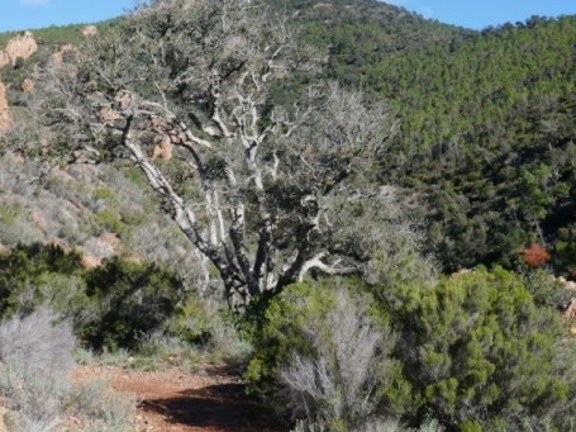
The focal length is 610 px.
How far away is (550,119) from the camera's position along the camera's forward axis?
5355 cm

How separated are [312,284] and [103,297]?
4665 millimetres

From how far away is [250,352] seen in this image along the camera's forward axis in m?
8.74

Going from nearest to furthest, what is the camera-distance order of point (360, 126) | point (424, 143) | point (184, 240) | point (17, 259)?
1. point (360, 126)
2. point (17, 259)
3. point (184, 240)
4. point (424, 143)

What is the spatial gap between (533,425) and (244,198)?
6288 millimetres

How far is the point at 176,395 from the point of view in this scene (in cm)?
787

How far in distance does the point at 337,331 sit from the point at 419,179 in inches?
1909

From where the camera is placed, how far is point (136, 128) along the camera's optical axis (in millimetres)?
11947

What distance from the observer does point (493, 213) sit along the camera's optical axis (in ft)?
140

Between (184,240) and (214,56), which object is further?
(184,240)

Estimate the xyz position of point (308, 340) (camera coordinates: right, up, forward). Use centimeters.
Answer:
(22, -133, 655)

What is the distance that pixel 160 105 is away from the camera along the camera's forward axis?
36.1 ft

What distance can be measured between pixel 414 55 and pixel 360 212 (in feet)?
232

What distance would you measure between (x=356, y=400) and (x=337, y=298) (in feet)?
5.01

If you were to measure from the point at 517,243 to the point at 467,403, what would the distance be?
33.4m

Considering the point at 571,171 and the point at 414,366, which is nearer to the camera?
the point at 414,366

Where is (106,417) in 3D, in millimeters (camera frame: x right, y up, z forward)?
(-1685, -1876, 5789)

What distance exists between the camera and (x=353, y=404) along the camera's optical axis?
6043mm

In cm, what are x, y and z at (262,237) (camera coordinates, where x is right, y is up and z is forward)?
(-45, -39, 1107)

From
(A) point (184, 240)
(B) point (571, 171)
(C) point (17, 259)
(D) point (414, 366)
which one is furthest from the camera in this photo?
(B) point (571, 171)

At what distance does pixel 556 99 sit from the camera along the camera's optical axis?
189ft

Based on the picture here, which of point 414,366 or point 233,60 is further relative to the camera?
point 233,60

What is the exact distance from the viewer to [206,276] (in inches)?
709
